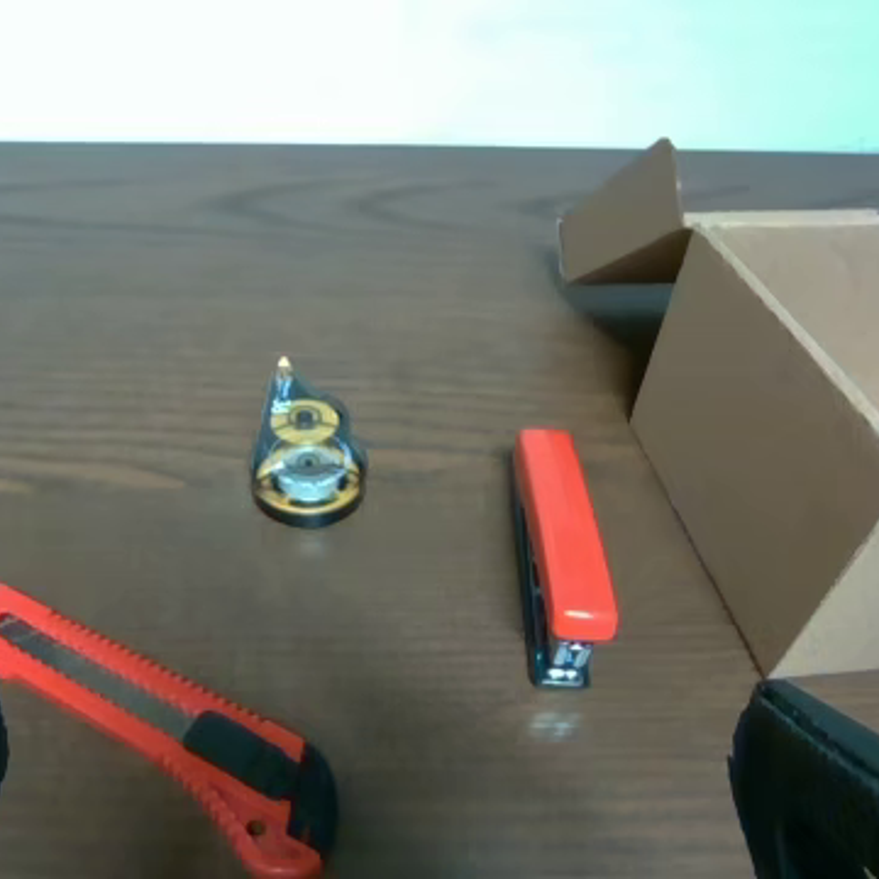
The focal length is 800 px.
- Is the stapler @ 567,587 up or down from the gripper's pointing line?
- Down.
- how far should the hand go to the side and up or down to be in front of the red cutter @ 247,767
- Left: 3.3 centimetres, down: 11.0 centimetres.
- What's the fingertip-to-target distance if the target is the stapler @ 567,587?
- ~15.7 centimetres.
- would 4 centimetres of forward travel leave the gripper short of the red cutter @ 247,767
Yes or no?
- Yes.
